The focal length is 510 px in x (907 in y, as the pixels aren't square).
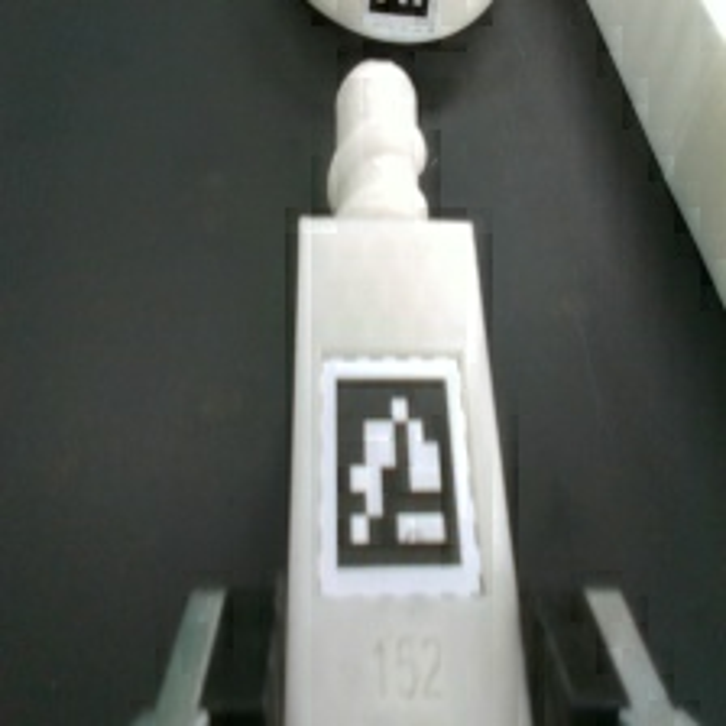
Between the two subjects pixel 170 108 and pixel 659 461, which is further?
pixel 170 108

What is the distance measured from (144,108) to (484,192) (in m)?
0.11

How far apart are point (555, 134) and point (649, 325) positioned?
1.87 inches

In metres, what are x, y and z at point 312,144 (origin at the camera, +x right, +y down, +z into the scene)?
(-0.018, -0.038, 0.162)

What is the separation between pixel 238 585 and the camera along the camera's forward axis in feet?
0.38

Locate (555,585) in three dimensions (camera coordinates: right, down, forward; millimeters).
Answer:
(44, 30, 120)

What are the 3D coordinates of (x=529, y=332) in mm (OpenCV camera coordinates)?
(45, -4, 143)

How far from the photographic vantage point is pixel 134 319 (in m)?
0.14

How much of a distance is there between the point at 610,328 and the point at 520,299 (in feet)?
0.09

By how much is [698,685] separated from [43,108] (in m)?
0.20

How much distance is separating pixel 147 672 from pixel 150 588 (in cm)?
1.0

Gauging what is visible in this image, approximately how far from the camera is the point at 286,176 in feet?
0.51

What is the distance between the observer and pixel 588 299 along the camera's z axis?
149mm

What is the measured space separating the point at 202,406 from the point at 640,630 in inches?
4.25

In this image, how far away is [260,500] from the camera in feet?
0.40

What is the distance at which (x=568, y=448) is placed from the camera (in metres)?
0.13

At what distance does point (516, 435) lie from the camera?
132 mm

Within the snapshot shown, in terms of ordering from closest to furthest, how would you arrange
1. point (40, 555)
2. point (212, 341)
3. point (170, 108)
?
point (40, 555), point (212, 341), point (170, 108)

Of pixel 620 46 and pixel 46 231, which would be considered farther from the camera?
pixel 620 46

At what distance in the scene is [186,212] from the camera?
14.9 centimetres

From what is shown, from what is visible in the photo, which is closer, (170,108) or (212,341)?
(212,341)

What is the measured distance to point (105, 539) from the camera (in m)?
0.12

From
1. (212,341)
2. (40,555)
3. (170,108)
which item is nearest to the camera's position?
(40,555)
